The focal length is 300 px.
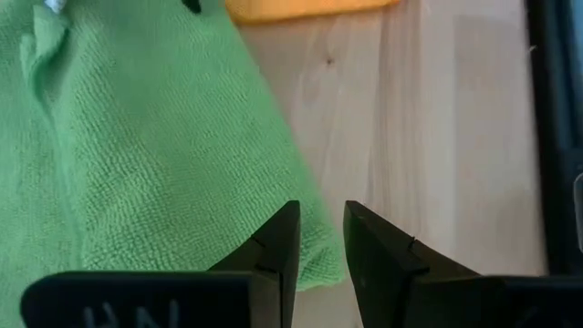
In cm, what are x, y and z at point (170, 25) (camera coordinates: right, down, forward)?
(-6.2, -7.1, 15.1)

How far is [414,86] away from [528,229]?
9.7 cm

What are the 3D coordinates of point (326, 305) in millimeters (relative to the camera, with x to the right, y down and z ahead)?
(16, 66, 136)

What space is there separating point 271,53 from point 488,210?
14.9 centimetres

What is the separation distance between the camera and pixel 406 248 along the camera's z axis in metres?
0.069

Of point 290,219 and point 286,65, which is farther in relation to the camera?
point 286,65

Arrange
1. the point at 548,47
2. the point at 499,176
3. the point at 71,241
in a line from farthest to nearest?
the point at 548,47
the point at 499,176
the point at 71,241

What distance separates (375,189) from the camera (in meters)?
0.154

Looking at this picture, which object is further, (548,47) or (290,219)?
(548,47)

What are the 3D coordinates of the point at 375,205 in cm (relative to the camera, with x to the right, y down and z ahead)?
(4.3, 2.1, 15.1)

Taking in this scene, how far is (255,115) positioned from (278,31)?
0.070 meters

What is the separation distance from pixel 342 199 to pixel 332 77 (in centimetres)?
7.2

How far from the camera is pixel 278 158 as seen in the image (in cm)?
14.1

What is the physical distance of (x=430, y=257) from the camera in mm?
64

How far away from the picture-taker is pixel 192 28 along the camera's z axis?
153 mm

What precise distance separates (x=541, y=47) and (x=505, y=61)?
0.028m

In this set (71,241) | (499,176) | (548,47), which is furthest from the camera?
(548,47)

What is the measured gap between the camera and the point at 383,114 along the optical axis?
168 mm

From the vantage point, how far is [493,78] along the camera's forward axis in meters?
0.178

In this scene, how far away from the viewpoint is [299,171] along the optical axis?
142 mm

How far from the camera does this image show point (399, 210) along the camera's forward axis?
15.1 cm

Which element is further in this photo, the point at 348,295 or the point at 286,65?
the point at 286,65

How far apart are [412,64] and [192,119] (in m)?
0.133
